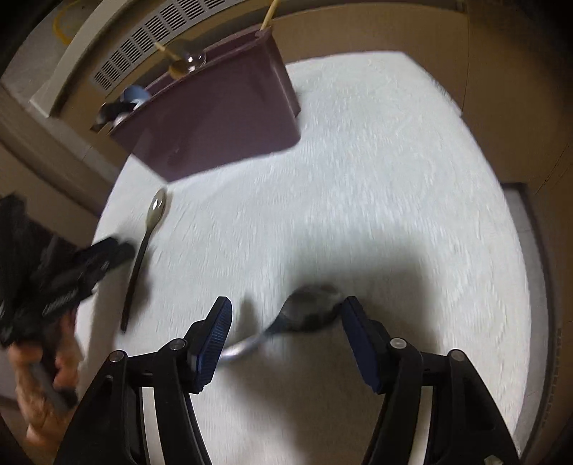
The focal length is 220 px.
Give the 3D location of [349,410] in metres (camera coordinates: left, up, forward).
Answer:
(-0.035, -0.092, 0.091)

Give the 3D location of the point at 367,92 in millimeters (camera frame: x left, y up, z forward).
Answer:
(-89, 161, 184)

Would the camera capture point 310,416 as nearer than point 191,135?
Yes

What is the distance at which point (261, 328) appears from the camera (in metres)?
0.128

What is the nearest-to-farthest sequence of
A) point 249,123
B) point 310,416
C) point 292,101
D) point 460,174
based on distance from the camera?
1. point 310,416
2. point 460,174
3. point 249,123
4. point 292,101

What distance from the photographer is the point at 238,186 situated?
0.607 ft

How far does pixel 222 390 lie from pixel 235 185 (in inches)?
6.49

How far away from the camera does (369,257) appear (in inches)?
4.84

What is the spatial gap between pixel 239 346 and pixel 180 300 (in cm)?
6.7

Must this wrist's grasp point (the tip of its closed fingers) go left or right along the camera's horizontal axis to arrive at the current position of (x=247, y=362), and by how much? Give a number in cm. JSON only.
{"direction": "left", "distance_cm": 2.5}

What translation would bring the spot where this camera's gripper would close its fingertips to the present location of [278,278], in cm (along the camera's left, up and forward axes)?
(0.5, 1.4, 0.9)

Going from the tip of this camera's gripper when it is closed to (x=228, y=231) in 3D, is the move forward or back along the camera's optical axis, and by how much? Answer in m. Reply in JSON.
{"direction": "forward", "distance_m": 0.039}

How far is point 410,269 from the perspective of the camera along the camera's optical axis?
111mm

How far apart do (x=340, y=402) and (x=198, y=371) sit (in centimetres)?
8.0

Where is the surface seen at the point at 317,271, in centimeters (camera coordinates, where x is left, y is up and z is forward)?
(-2.0, -1.7, 13.1)

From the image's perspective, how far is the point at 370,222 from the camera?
13.1 centimetres

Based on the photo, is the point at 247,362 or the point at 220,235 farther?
the point at 220,235

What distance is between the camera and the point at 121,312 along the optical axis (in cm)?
18.2

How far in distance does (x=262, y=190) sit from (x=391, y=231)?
0.103 metres

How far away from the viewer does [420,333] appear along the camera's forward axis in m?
0.095

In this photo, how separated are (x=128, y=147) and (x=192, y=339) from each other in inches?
8.79

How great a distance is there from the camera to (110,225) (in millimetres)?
266

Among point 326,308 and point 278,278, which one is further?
point 278,278

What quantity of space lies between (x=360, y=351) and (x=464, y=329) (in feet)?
0.225

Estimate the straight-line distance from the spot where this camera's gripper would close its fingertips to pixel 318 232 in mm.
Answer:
49

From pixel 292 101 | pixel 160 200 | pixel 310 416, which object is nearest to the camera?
pixel 310 416

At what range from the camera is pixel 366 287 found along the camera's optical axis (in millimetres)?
117
